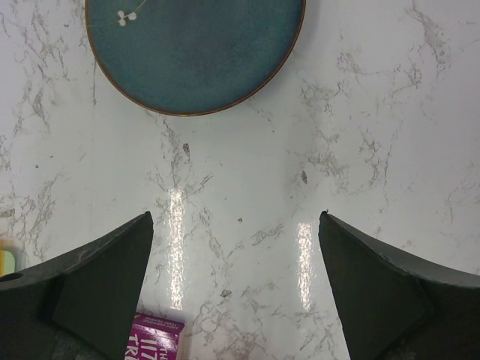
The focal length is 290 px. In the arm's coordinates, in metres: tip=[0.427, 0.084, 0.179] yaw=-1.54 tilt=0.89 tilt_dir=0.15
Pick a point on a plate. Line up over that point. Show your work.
Plate: pixel (181, 56)
Spot straight below the gripper: (257, 202)
Error right in the picture ≈ -0.075 m
Error up in the picture ≈ 0.149 m
Picture right, in the arm's axes = (cos(yaw), sin(yaw)) = (cos(-1.54), sin(-1.54)) = (0.031, -1.000)
Picture up, in the arm's axes = (-sin(yaw), cos(yaw)) = (1.000, 0.031)
Move = error right · picture right + error up · picture up = -0.075 · (0.031, -1.000) + 0.149 · (1.000, 0.031) = (0.147, 0.080) m
Goal = tip + move = (0.427, 0.084) + (0.147, 0.080) = (0.574, 0.164) m
Distance to move = √(0.147² + 0.080²) = 0.167 m
Lined up already (within 0.02 m)? 0.167 ≥ 0.02, so no
